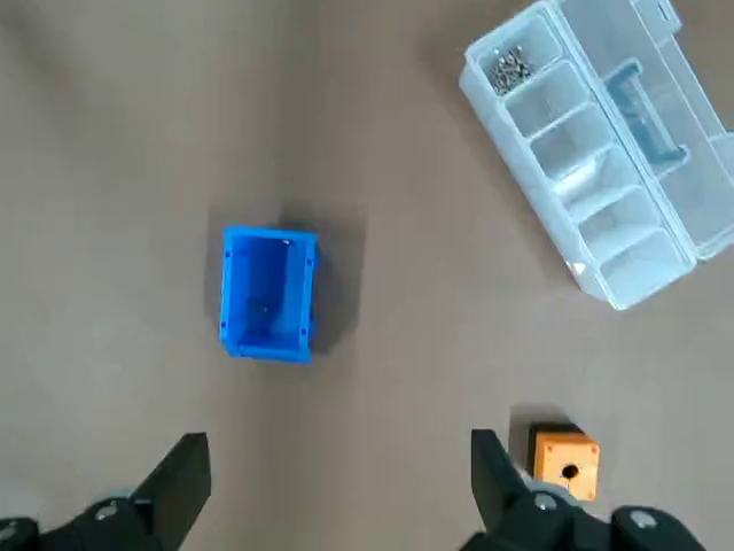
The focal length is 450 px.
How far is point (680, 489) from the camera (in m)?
0.643
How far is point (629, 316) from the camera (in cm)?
62.1
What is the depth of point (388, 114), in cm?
60.6
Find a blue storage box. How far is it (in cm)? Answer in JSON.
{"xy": [268, 264], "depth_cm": 62.7}
